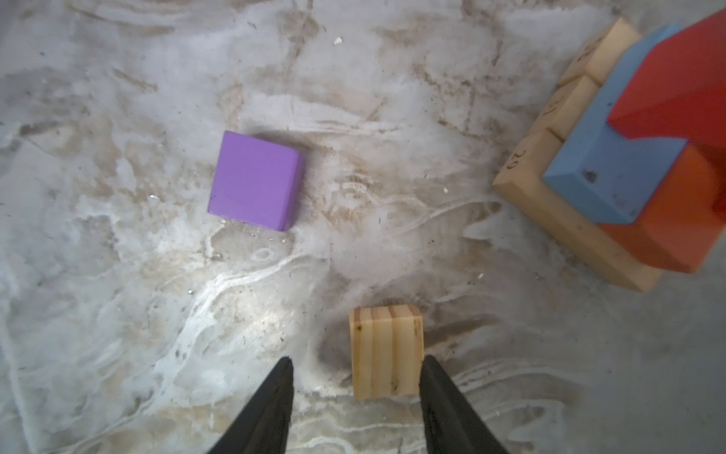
What is the distance between the camera and pixel <606, 110>? [millimeters] Return JSON.
Answer: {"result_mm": 89}
How far does pixel <550, 400> lie from the point of view of this shot? [millimeters] Return JSON.
Answer: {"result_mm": 122}
Tell me the distance between the camera and pixel <403, 249>. [millimeters] Return JSON.
Answer: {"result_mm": 115}
Depth to pixel <613, 239>, please. [millimeters] Return JSON.
Answer: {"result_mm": 103}
What depth would a depth sensor at the camera report for pixel <369, 190>? [millimeters] Return JSON.
Answer: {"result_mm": 113}
How far away from the viewer does pixel <313, 209> sit? [millimeters] Return JSON.
Answer: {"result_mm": 111}
pixel <253, 38> further than 180 millimetres from cam
Return JSON.
Answer: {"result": false}
